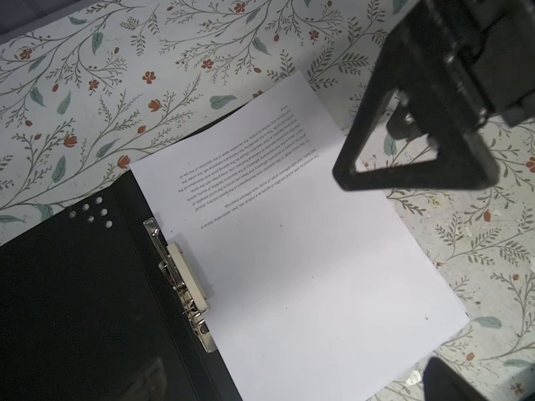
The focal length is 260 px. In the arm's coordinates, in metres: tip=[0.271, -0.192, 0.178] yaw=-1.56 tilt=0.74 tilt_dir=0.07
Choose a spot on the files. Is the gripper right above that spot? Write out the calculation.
Files: pixel (303, 272)
Spot straight below the gripper: (299, 330)
Error right in the picture: about 0.004 m
Error up in the picture: about 0.050 m
Picture right, in the arm's axes = (cos(yaw), sin(yaw)) = (cos(-1.56), sin(-1.56)) = (0.011, -1.000)
Picture up, in the arm's axes = (-sin(yaw), cos(yaw)) = (1.000, 0.011)
Move = error right * picture right + error up * picture up = 0.004 * (0.011, -1.000) + 0.050 * (1.000, 0.011) = (0.050, -0.003) m
Target = tip + move = (0.271, -0.192) + (0.050, -0.003) = (0.321, -0.195) m
Length of the move = sqrt(0.050^2 + (-0.003)^2) = 0.050 m
Lined up (within 0.02 m)? 0.050 >= 0.02, so no
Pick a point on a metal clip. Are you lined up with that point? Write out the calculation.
Metal clip: pixel (186, 280)
Spot straight below the gripper: (299, 330)
Error right in the picture: about -0.105 m
Error up in the picture: about 0.042 m
Picture right, in the arm's axes = (cos(yaw), sin(yaw)) = (cos(-1.56), sin(-1.56)) = (0.011, -1.000)
Picture up, in the arm's axes = (-sin(yaw), cos(yaw)) = (1.000, 0.011)
Move = error right * picture right + error up * picture up = -0.105 * (0.011, -1.000) + 0.042 * (1.000, 0.011) = (0.041, 0.105) m
Target = tip + move = (0.271, -0.192) + (0.041, 0.105) = (0.312, -0.087) m
Length of the move = sqrt(0.041^2 + 0.105^2) = 0.113 m
Lined up (within 0.02 m)? 0.113 >= 0.02, so no
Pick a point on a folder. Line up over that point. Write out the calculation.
Folder: pixel (39, 313)
Spot straight below the gripper: (299, 330)
Error right in the picture: about -0.263 m
Error up in the picture: about 0.014 m
Picture right, in the arm's axes = (cos(yaw), sin(yaw)) = (cos(-1.56), sin(-1.56)) = (0.011, -1.000)
Picture up, in the arm's axes = (-sin(yaw), cos(yaw)) = (1.000, 0.011)
Move = error right * picture right + error up * picture up = -0.263 * (0.011, -1.000) + 0.014 * (1.000, 0.011) = (0.011, 0.263) m
Target = tip + move = (0.271, -0.192) + (0.011, 0.263) = (0.282, 0.071) m
Length of the move = sqrt(0.011^2 + 0.263^2) = 0.263 m
Lined up to begin with (within 0.02 m)? 0.263 >= 0.02, so no
